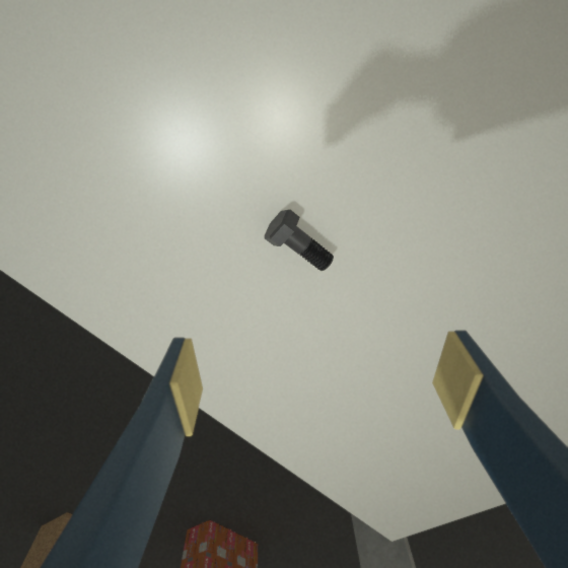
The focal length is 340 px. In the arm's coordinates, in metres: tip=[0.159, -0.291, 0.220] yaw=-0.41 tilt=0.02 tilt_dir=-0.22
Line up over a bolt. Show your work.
Bolt: at (297, 239)
Going straight down, the gripper lands at: (288, 176)
Error right in the picture ≈ 0.006 m
Error up in the picture ≈ -0.049 m
Picture right, in the arm's axes = (cos(yaw), sin(yaw)) = (cos(-0.41), sin(-0.41)) = (0.917, -0.399)
Picture up, in the arm's axes = (-sin(yaw), cos(yaw)) = (0.399, 0.917)
Move = error right · picture right + error up · picture up = 0.006 · (0.917, -0.399) + (-0.049) · (0.399, 0.917) = (-0.014, -0.047) m
Goal = tip + move = (0.159, -0.291) + (-0.014, -0.047) = (0.145, -0.338) m
Length of the move = √((-0.014)² + (-0.047)²) = 0.049 m
Lined up before the move (within 0.02 m)? 0.049 ≥ 0.02, so no
